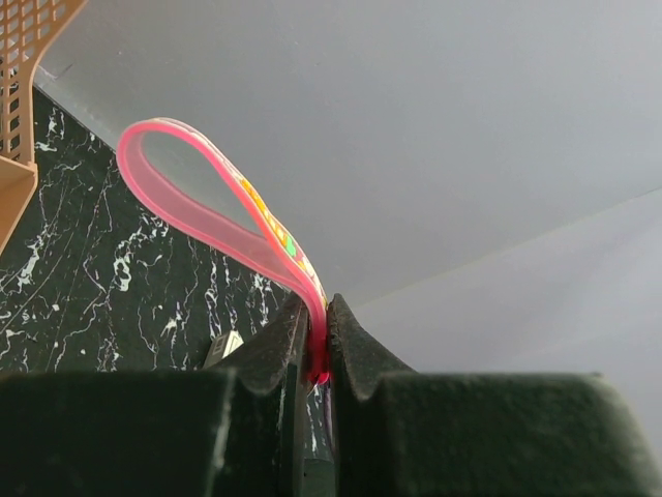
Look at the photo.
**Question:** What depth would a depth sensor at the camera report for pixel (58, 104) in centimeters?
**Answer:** 49.1cm

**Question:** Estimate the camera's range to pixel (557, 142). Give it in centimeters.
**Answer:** 68.6cm

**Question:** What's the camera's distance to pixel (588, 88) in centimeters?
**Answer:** 61.0cm

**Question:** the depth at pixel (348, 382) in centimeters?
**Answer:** 7.1cm

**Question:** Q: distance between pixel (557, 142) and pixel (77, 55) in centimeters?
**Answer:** 72.6cm

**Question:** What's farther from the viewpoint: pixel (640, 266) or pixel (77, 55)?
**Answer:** Pixel (640, 266)

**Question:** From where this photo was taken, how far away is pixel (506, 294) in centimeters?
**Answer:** 84.6cm

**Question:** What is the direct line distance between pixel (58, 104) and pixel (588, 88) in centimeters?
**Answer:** 74.0cm

